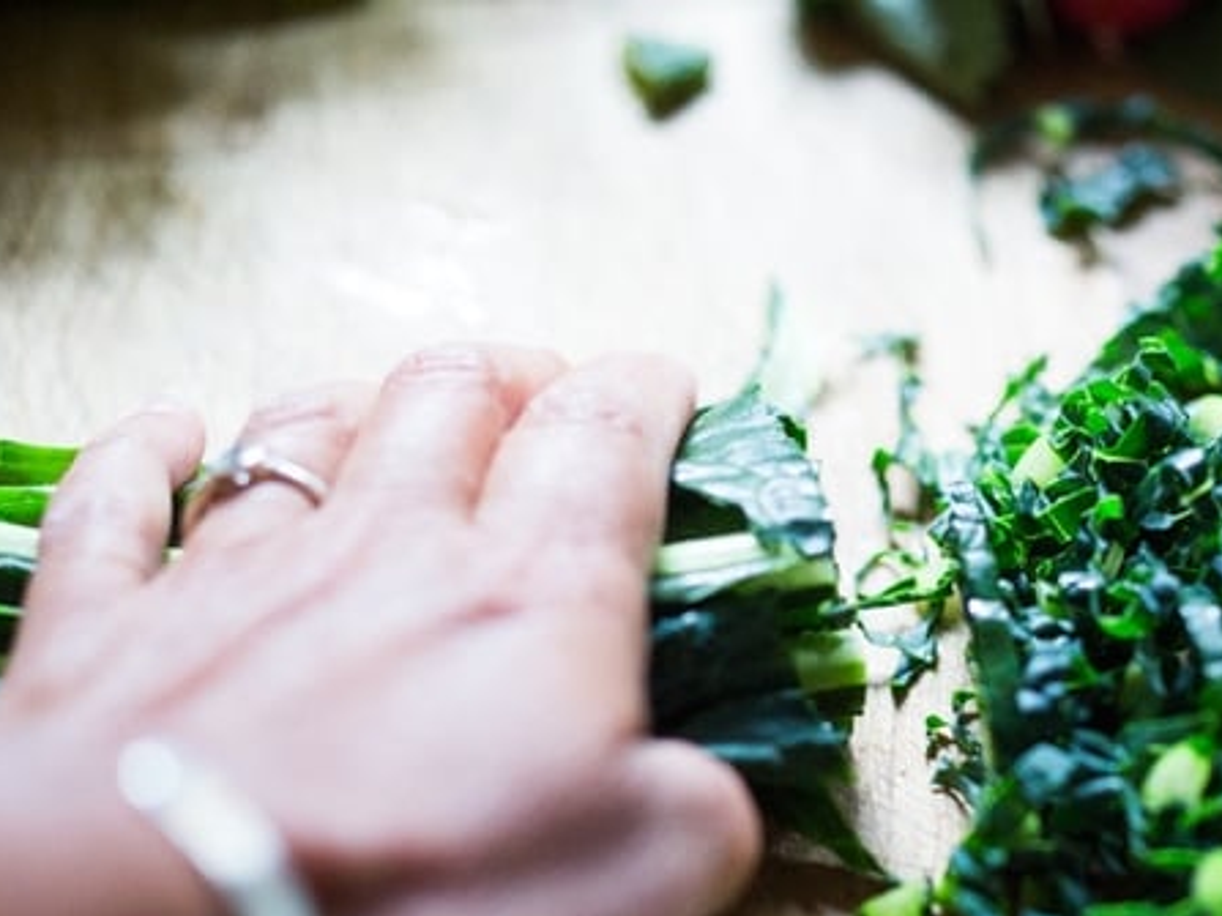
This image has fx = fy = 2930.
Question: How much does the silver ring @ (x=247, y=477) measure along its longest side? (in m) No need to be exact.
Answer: I'd say 0.02 m.

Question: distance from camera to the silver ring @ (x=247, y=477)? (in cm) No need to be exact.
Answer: Roughly 42 cm from the viewpoint.

